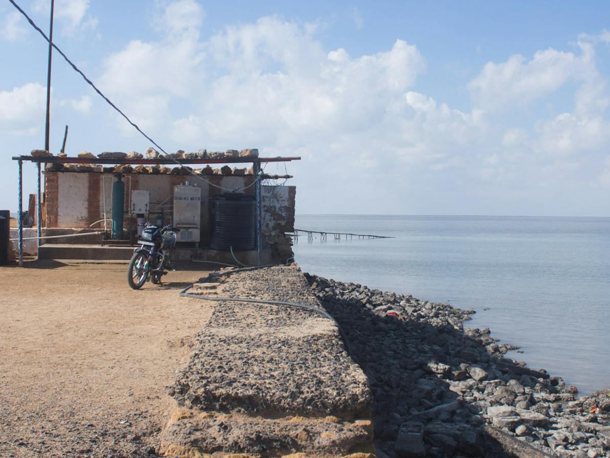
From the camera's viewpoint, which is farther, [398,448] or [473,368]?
[473,368]

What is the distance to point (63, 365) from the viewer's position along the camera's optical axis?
5.86m

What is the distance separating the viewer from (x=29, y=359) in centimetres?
608

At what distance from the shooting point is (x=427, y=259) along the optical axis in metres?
45.8

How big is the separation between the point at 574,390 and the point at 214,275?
6.49 metres

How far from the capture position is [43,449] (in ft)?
12.3

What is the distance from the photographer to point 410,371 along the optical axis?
10.7m

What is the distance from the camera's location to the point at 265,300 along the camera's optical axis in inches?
318

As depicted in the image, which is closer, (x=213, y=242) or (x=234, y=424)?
(x=234, y=424)

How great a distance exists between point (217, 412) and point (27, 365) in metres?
2.37

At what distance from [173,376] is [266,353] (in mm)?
842

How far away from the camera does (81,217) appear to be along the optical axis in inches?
661

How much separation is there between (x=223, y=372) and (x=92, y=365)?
179 cm

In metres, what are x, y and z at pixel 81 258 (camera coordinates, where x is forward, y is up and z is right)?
(15.05, -0.63, -4.81)

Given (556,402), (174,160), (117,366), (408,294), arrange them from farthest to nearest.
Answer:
(408,294) > (174,160) > (556,402) > (117,366)

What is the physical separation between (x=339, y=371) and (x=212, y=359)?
0.94 meters

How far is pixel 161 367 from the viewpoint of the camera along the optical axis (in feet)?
19.1

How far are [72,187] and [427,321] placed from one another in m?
9.41

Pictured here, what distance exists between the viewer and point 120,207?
1556cm

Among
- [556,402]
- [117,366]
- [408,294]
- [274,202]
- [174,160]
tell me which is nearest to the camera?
[117,366]

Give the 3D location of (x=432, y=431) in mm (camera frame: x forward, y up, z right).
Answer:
(7104, -2138, 1346)

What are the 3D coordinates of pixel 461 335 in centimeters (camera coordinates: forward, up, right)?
(1566, -248, 367)
